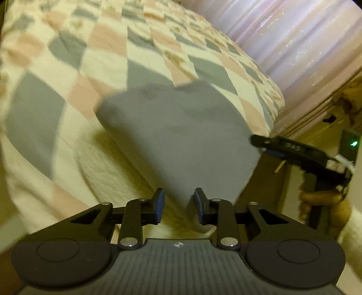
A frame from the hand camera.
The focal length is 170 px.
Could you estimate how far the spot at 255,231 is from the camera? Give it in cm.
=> 7.2 cm
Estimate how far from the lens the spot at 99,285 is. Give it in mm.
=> 35 mm
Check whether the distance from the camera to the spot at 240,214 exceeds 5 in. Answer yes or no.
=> No
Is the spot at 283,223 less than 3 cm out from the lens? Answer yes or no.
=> No
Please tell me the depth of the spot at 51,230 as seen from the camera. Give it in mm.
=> 55 mm
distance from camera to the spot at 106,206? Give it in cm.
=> 9.3 cm
